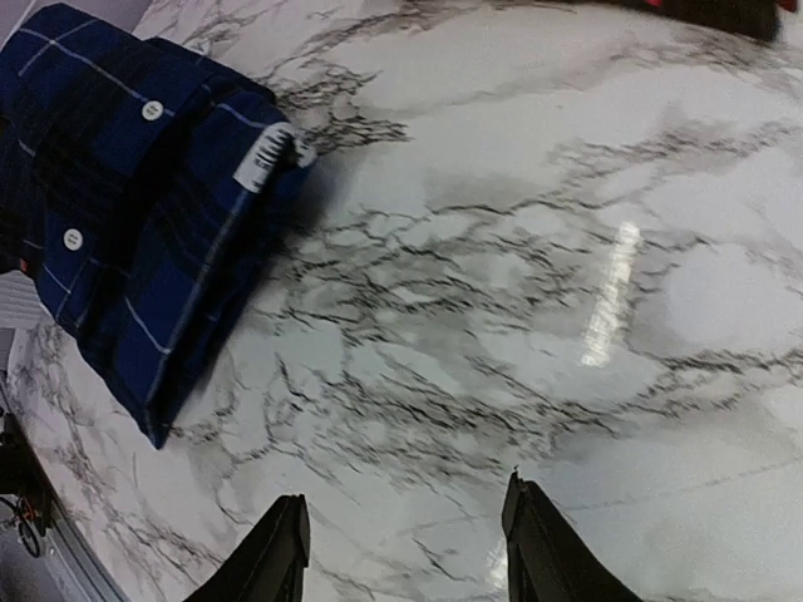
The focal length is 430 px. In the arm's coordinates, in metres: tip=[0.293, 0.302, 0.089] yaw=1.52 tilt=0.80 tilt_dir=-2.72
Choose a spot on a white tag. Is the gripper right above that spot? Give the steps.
White tag: at (264, 156)
Going straight down, the gripper lands at: (480, 466)
Gap right in the picture ≈ -0.078 m
Gap up in the picture ≈ 0.136 m
Picture right, in the arm's axes = (cos(yaw), sin(yaw)) = (cos(1.52), sin(1.52)) = (0.051, 0.999)
Picture up, in the arm's axes = (-sin(yaw), cos(yaw)) = (-0.999, 0.051)
Move = gap right × picture right + gap up × picture up = -0.078 × (0.051, 0.999) + 0.136 × (-0.999, 0.051) = (-0.140, -0.071) m
New position = tip + move = (0.293, 0.302) + (-0.140, -0.071) = (0.153, 0.231) m
Distance to move = √((-0.140)² + (-0.071)²) = 0.157 m
Lined up (within 0.02 m)? 0.157 ≥ 0.02, so no
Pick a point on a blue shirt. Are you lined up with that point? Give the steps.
Blue shirt: at (154, 168)
Going straight down, the gripper lands at: (480, 466)
Gap right in the picture ≈ -0.154 m
Gap up in the picture ≈ 0.150 m
Picture right, in the arm's axes = (cos(yaw), sin(yaw)) = (cos(1.52), sin(1.52)) = (0.051, 0.999)
Picture up, in the arm's axes = (-sin(yaw), cos(yaw)) = (-0.999, 0.051)
Move = gap right × picture right + gap up × picture up = -0.154 × (0.051, 0.999) + 0.150 × (-0.999, 0.051) = (-0.158, -0.146) m
New position = tip + move = (0.293, 0.302) + (-0.158, -0.146) = (0.135, 0.156) m
Distance to move = √((-0.158)² + (-0.146)²) = 0.215 m
Lined up (within 0.02 m)? 0.215 ≥ 0.02, so no
